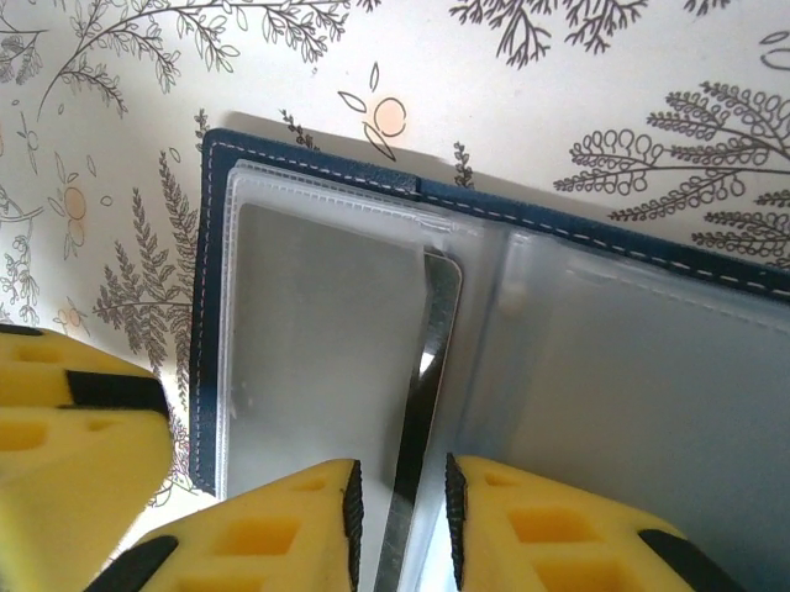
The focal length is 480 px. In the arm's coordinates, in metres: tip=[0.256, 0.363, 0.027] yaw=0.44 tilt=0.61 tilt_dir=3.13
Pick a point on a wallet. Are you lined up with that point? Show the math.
Wallet: pixel (390, 320)
Where the gripper would land if it went straight down: (429, 456)
Offset right in the picture ≈ -0.007 m
Offset up in the picture ≈ 0.029 m
Picture right, in the arm's axes = (cos(yaw), sin(yaw)) = (cos(0.44), sin(0.44)) = (0.905, 0.426)
Picture up, in the arm's axes = (-sin(yaw), cos(yaw)) = (-0.426, 0.905)
Move = offset right × picture right + offset up × picture up = -0.007 × (0.905, 0.426) + 0.029 × (-0.426, 0.905) = (-0.019, 0.023) m
Target = tip + move = (0.256, 0.363) + (-0.019, 0.023) = (0.237, 0.386) m
Distance to move = √((-0.019)² + 0.023²) = 0.030 m
Lined up (within 0.02 m)? 0.030 ≥ 0.02, so no
